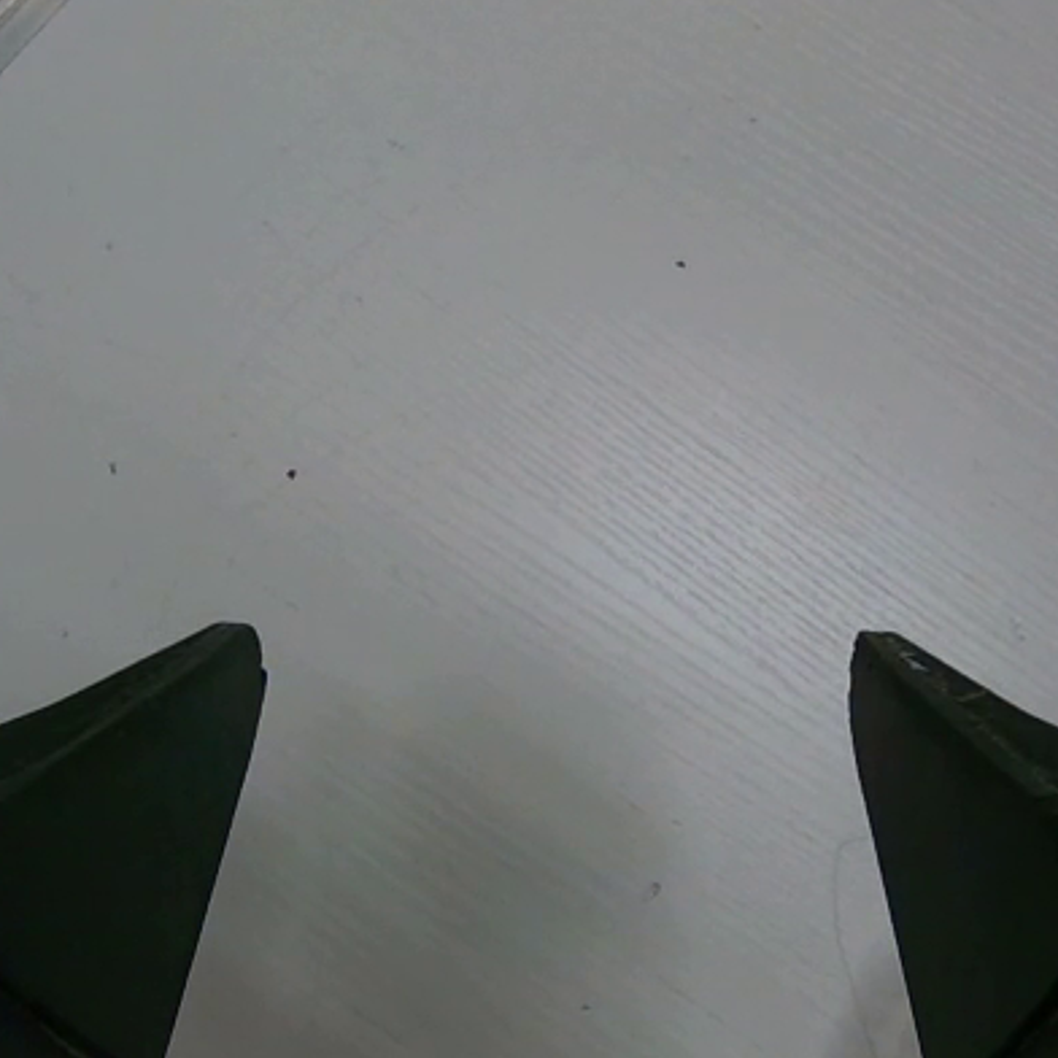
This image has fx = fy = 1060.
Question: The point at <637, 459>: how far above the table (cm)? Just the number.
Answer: 0.0

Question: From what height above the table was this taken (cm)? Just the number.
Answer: 26.3

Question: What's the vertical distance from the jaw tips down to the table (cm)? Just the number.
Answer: 11.3

